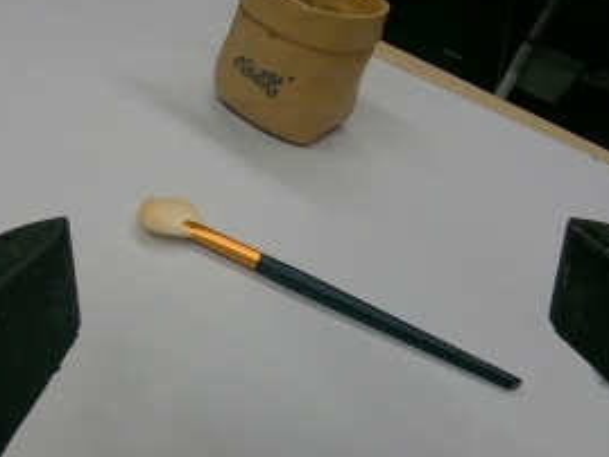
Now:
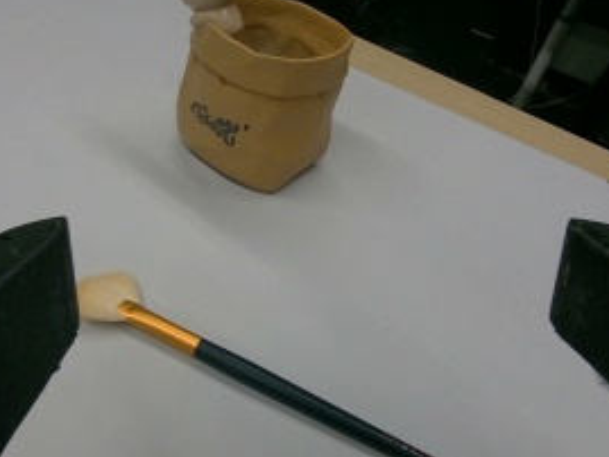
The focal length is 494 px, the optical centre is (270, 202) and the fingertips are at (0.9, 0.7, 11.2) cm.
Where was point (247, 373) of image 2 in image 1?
[307, 284]
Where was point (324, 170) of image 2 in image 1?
[348, 132]
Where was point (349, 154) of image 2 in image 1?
[369, 120]
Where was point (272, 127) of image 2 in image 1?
[315, 80]
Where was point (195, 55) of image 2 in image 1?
[245, 11]
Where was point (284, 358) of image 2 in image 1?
[334, 278]
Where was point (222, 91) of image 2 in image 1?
[270, 44]
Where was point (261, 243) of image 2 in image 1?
[300, 185]
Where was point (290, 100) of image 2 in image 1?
[335, 54]
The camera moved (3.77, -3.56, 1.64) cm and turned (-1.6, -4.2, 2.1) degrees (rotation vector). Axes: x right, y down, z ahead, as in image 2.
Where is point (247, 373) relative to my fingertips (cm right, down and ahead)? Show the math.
Match in image 1: (307, 284)
Lens distortion: small
Without the rotation = (307, 284) rotated by (1.6, 4.2, -2.1) degrees = (346, 268)
Shift in y = 268 - 373 = -105 px
Pixels from centre = 268 - 202 = 66 px
Depth = (focal length × move down - pixels from centre × move ahead) / shift = (494 × (-3.56) - 66 × 1.64) / (-105) = (-1758.64 - 108.24) / (-105) = -1866.88 / (-105) = 17.8 cm
Right of the camera = (x - centre x) × depth / focal length = (247 - 270) × 17.8 / 494 = -0.8 cm
Down from the camera = (y - centre y) × depth / focal length = (373 - 202) × 17.8 / 494 = 6.2 cm
Offset = (right, down, depth) - fingertips = (-0.8, 6.2, 17.8) - (0.9, 0.7, 11.2) = (-1.7, 5.5, 6.6) cm
Between the fingers? no
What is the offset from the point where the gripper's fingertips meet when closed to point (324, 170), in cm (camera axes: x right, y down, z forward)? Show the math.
Match in image 1: (348, 132)
Lens distortion: small
Without the rotation = (348, 132) rotated by (1.6, 4.2, -2.1) degrees = (383, 113)
Shift in x = 383 - 324 = 59 px
Pixels from centre = 383 - 270 = 113 px
Depth = (focal length × move right - pixels from centre × move ahead) / shift = (494 × 3.77 - 113 × 1.64) / 59 = (1862.38 - 185.32) / 59 = 1677.06 / 59 = 28.4 cm
Right of the camera = (x - centre x) × depth / focal length = (324 - 270) × 28.4 / 494 = 3.1 cm
Down from the camera = (y - centre y) × depth / focal length = (170 - 202) × 28.4 / 494 = -1.8 cm
Offset = (right, down, depth) - fingertips = (3.1, -1.8, 28.4) - (0.9, 0.7, 11.2) = (2.2, -2.5, 17.2) cm
Between the fingers? no
